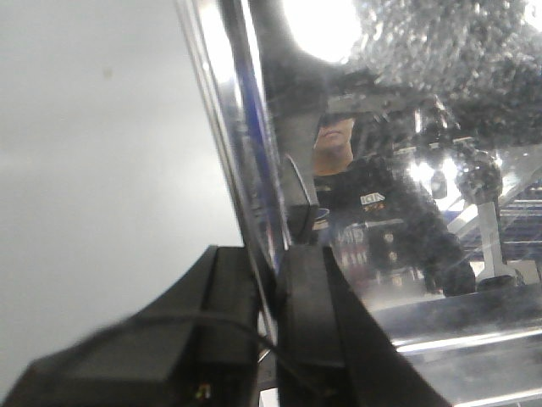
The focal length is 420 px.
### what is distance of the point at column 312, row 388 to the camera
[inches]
2.8 in.

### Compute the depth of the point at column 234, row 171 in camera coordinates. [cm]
16.5 cm.

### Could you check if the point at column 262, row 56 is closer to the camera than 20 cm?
Yes.

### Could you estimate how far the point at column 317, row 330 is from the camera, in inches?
3.2 in.

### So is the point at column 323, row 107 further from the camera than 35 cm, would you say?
No.

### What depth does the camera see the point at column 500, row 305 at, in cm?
20.5 cm.

